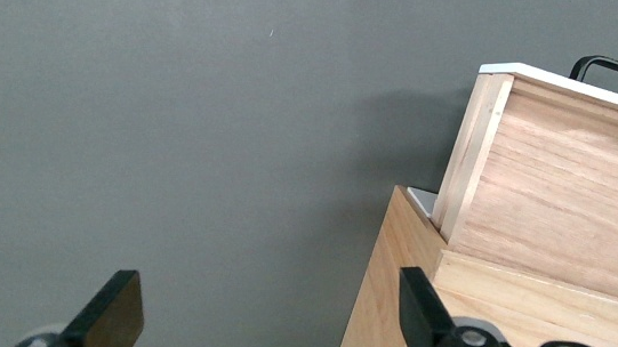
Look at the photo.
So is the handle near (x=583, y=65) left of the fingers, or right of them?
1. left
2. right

2. right

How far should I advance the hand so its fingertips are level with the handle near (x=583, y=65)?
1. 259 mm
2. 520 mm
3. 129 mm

1. 259 mm

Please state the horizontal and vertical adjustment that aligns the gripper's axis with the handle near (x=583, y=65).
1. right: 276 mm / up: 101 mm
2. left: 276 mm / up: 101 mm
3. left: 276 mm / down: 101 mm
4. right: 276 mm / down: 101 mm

1. right: 276 mm / up: 101 mm

